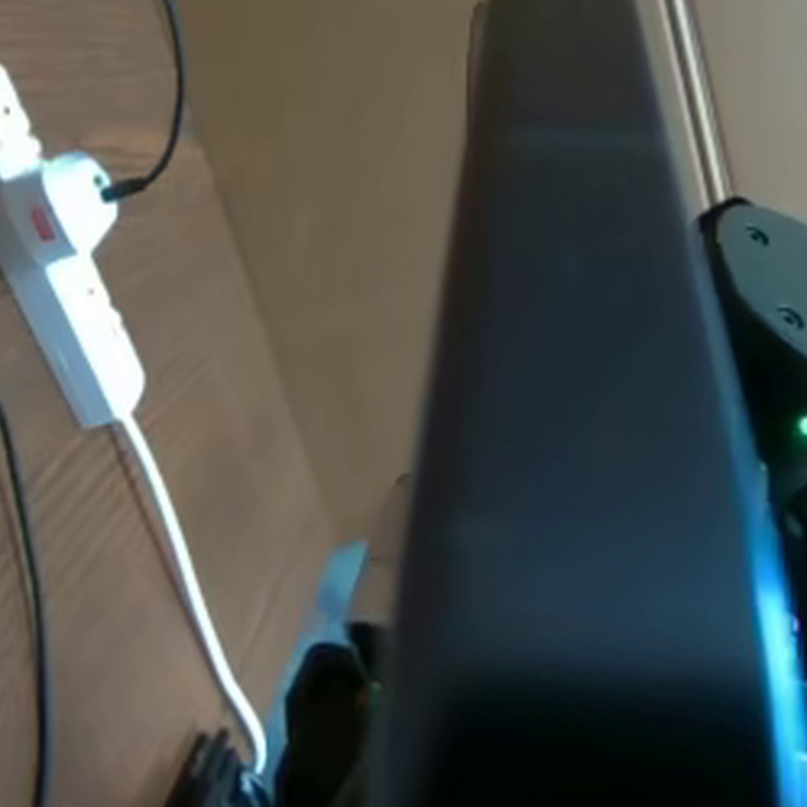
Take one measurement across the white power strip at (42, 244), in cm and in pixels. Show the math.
Real size ≈ 6.5 cm
Endpoints: (2, 264), (115, 208)
Apparent size = √((115 − 2)² + (264 − 208)²) = 126 px
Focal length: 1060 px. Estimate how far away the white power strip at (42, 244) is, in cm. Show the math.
Depth = focal length × real size ÷ apparent size = 1060 × 6.5 ÷ 126 = 54.7 cm
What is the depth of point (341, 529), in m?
1.045
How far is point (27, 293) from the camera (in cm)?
56.6
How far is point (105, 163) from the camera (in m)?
0.725
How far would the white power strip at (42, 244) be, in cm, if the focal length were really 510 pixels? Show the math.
Depth = focal length × real size ÷ apparent size = 510 × 6.5 ÷ 126 = 26.3 cm
